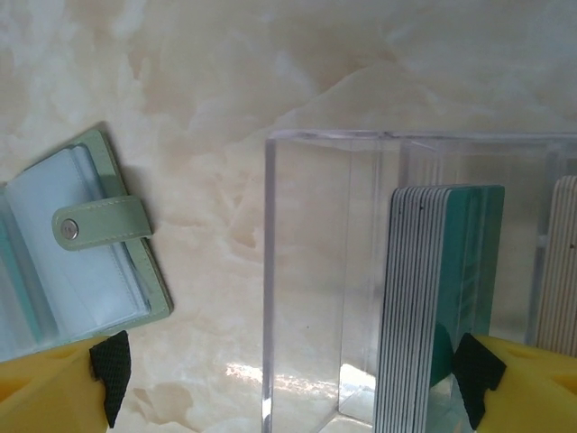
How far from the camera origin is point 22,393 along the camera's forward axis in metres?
0.063

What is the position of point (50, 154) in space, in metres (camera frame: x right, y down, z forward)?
(-0.136, -0.038, 0.200)

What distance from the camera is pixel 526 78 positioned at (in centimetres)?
12.3

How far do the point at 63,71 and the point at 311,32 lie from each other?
0.138 meters

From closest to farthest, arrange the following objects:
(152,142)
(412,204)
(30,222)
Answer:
(412,204), (152,142), (30,222)

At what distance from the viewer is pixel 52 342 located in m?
0.205

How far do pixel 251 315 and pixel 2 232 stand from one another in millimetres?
159

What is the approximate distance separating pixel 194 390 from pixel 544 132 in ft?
0.647

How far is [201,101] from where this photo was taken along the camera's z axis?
6.50 inches

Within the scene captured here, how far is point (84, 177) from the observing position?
18.1cm

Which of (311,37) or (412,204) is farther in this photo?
(311,37)

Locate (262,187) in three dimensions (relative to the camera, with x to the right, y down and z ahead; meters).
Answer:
(-0.012, -0.015, 0.161)

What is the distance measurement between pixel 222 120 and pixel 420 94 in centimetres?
8.6

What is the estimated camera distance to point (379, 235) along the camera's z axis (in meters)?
0.147

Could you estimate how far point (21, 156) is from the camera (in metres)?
0.208

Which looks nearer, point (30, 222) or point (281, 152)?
point (281, 152)

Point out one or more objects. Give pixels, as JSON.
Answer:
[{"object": "clear plastic box", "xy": [306, 271]}]

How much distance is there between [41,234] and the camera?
19.8 centimetres
